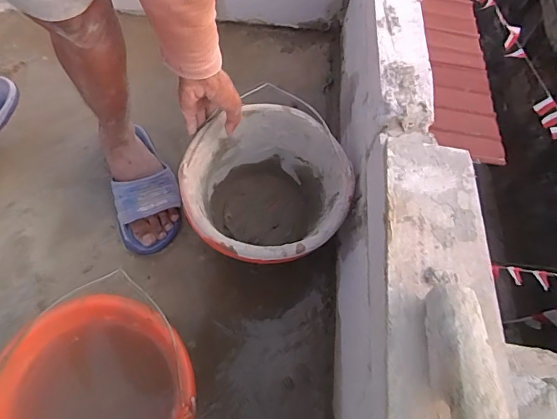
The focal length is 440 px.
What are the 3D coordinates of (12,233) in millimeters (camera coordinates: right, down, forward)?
(-465, 43, 745)

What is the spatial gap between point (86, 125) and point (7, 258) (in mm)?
289

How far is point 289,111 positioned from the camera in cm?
68.5

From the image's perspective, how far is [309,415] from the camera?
0.68 meters

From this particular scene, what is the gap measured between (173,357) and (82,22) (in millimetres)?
401

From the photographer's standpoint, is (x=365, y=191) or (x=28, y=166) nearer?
(x=365, y=191)

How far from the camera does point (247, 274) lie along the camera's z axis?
0.76m

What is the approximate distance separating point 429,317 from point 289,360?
13.53 inches

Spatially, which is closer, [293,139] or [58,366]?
[58,366]

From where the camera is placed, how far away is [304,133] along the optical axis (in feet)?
2.28

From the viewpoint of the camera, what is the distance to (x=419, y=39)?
0.64m

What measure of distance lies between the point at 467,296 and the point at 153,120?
2.153 feet

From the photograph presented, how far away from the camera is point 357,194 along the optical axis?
2.127 ft

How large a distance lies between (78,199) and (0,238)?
145mm

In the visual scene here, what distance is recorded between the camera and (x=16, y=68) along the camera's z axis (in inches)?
34.46

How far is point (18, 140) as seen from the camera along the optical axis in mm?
841

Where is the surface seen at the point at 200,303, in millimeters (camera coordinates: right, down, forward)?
(-128, 151, 732)

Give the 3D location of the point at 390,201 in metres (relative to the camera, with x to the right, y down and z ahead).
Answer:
(0.119, -0.010, 0.494)

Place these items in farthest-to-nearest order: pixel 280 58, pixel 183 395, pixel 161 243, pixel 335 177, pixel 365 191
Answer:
pixel 280 58
pixel 161 243
pixel 335 177
pixel 365 191
pixel 183 395

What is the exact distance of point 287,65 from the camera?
96.2 cm

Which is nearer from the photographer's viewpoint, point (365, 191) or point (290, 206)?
point (365, 191)

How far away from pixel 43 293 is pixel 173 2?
537 mm

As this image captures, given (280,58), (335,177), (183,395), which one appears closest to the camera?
(183,395)
